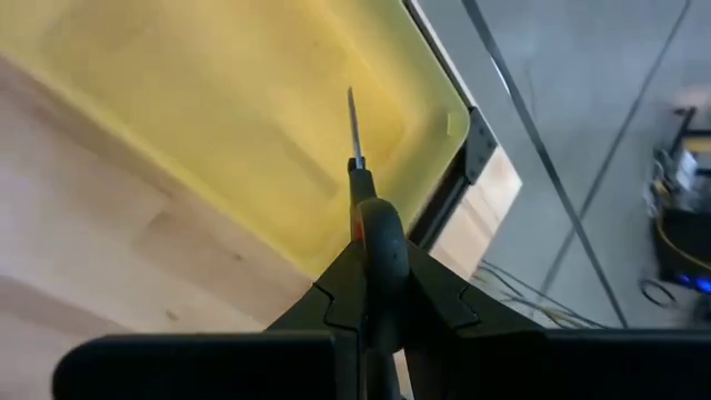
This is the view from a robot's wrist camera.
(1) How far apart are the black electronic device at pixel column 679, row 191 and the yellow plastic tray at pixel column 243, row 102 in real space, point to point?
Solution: 446.7 centimeters
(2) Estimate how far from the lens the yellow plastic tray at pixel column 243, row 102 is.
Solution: 26.2 centimeters
